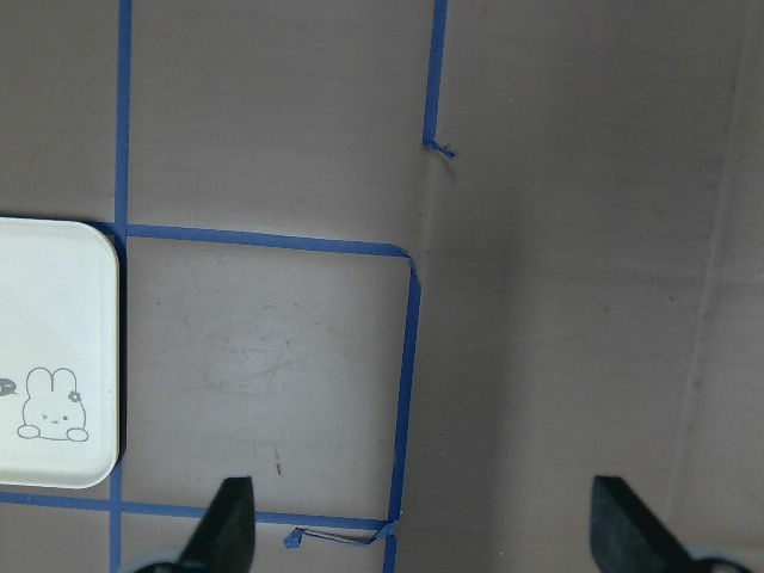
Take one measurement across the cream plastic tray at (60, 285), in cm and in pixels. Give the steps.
Actual span ≈ 22.5 cm
Edges: (59, 222), (59, 486)
Apparent span = 486 − 222 = 264 px
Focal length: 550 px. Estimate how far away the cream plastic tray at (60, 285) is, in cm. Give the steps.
Depth = focal length × actual span / apparent span = 550 × 22.5 / 264 = 46.9 cm
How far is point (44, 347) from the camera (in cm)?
45.7
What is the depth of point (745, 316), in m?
0.46
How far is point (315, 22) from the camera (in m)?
0.43
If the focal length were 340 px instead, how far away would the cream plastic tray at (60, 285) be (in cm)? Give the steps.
Depth = focal length × actual span / apparent span = 340 × 22.5 / 264 = 29.0 cm
